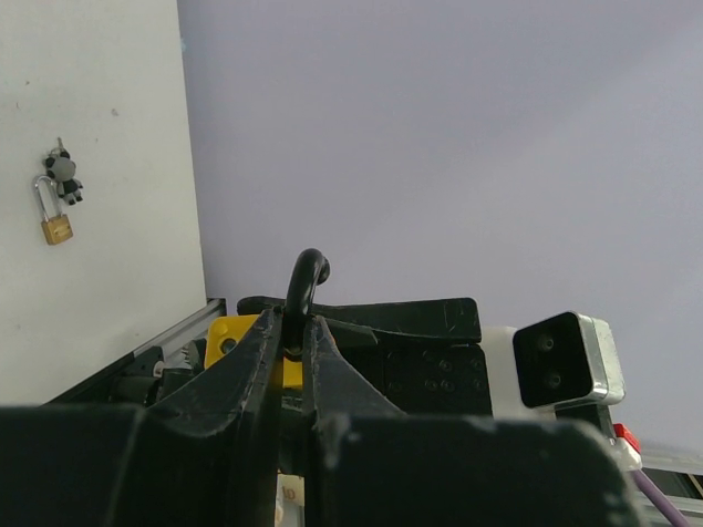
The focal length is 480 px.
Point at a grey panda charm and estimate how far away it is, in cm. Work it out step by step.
Pixel: (60, 166)
Endpoints: (51, 151), (79, 200)
Size in the image = sqrt((79 - 51)**2 + (200 - 151)**2) = 56 px
Real size ~ 5.9 cm
Distance from the camera = focal length * real size / size in the image = 480 * 5.9 / 56 = 50.6 cm
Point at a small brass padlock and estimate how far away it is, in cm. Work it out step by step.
Pixel: (57, 228)
Endpoints: (37, 176), (62, 242)
Size in the image = sqrt((62 - 37)**2 + (242 - 176)**2) = 71 px
Real size ~ 7.3 cm
Distance from the camera = focal length * real size / size in the image = 480 * 7.3 / 71 = 49.4 cm
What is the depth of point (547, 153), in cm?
71.1
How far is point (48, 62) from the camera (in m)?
0.51
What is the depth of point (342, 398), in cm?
8.2
